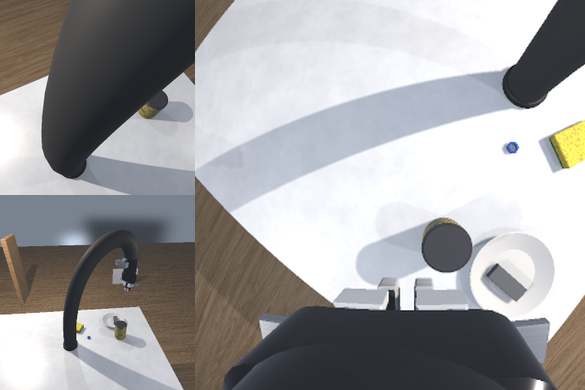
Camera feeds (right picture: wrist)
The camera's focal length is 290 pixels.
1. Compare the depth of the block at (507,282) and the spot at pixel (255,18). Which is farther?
the spot at pixel (255,18)
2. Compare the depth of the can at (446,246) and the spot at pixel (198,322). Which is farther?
the spot at pixel (198,322)
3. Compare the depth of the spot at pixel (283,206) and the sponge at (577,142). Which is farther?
the spot at pixel (283,206)
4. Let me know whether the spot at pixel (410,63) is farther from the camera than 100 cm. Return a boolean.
false
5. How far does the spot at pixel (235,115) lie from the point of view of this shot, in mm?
574 mm
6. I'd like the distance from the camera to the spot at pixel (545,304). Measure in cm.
48.9 cm
